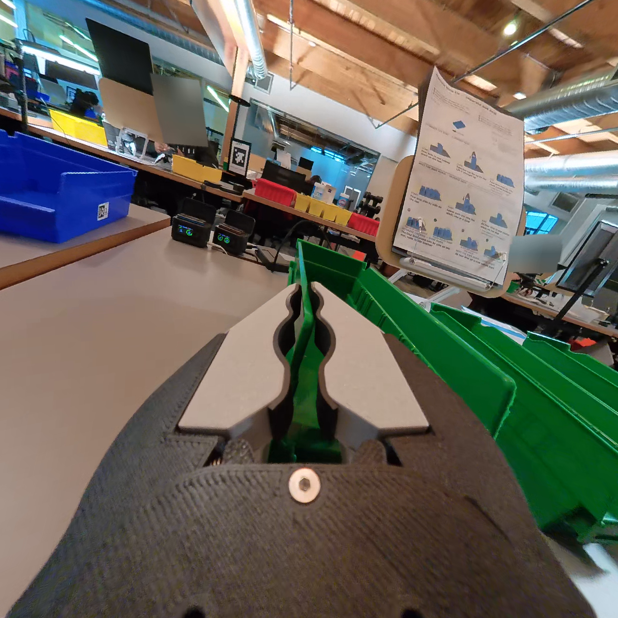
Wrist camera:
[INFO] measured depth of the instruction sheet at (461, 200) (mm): 559
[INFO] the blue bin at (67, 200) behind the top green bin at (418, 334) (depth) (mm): 178
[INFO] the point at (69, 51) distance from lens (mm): 4829
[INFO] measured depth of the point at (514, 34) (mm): 3264
